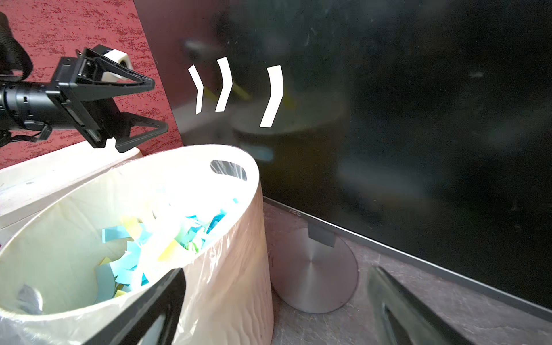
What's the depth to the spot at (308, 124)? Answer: Roughly 9.9 inches.
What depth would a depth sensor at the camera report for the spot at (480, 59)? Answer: Approximately 5.7 inches.
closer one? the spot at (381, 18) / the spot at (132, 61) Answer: The spot at (381, 18) is in front.
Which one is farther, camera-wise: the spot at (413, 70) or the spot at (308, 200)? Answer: The spot at (308, 200), I'd say.
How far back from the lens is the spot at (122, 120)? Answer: I'd estimate 12.3 inches.
